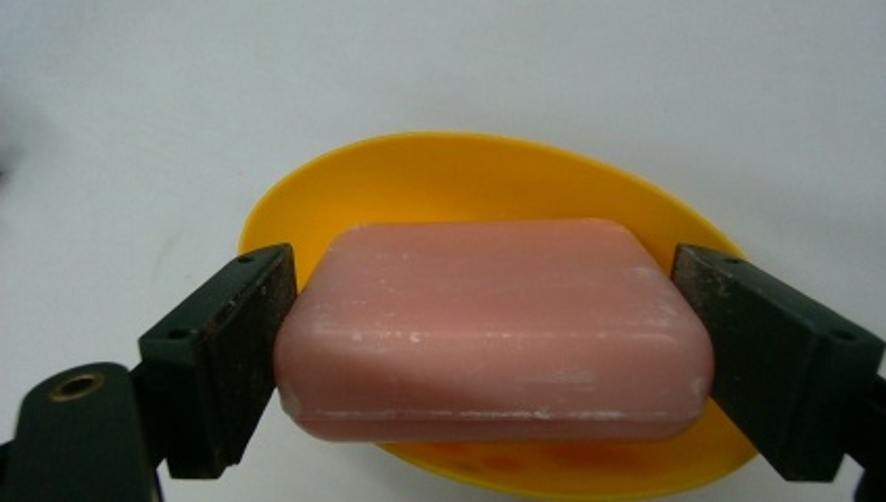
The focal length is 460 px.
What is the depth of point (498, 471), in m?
0.09
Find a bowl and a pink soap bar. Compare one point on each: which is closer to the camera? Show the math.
Bowl: pixel (410, 176), depth ≈ 12.8 cm
Pink soap bar: pixel (502, 329), depth ≈ 7.0 cm
Compare the depths: 7.0 < 12.8
Closer: pink soap bar
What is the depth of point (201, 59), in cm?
23.5
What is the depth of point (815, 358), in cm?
6.3
